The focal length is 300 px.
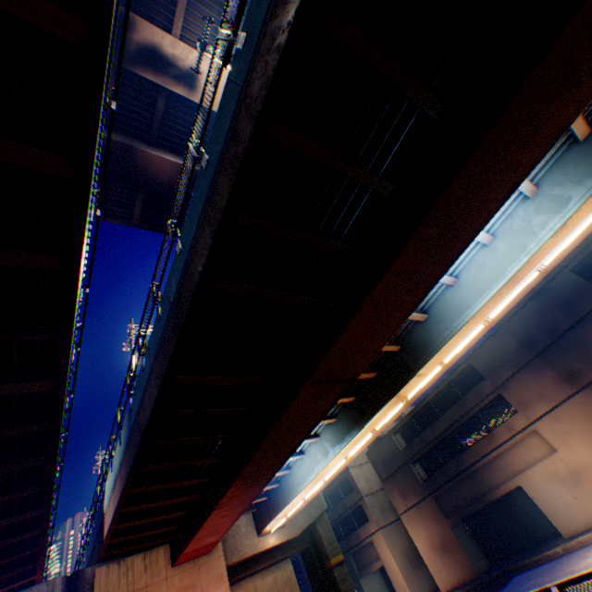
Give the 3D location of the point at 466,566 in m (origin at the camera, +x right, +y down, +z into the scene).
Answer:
(13.55, 21.48, 23.50)

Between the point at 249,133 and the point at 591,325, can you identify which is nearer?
the point at 249,133

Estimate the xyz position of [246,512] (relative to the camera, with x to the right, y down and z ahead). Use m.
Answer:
(-3.36, 14.72, 20.09)

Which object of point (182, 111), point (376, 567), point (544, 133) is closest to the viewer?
point (544, 133)

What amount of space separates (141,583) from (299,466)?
31.6 feet

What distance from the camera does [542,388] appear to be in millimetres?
20953

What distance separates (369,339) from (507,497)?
25.6 metres

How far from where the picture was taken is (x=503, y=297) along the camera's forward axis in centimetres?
1027

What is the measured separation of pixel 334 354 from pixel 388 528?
32.5 meters

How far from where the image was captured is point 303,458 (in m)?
16.6

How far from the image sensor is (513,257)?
9.44 meters

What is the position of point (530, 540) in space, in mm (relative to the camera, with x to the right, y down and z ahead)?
(17478, 18236, 22062)

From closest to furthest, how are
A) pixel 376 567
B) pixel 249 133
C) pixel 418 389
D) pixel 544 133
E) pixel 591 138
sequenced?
pixel 249 133, pixel 544 133, pixel 591 138, pixel 418 389, pixel 376 567

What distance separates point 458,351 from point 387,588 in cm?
3549

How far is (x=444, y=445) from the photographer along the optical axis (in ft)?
88.4

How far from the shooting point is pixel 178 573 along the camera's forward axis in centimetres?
1600

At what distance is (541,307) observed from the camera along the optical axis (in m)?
21.5

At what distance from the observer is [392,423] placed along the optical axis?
4325cm

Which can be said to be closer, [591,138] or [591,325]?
[591,138]

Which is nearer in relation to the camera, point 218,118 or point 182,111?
point 218,118

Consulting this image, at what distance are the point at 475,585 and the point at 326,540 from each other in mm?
11155

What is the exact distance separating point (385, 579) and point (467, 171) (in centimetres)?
4310

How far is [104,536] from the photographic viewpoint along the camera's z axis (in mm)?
14102
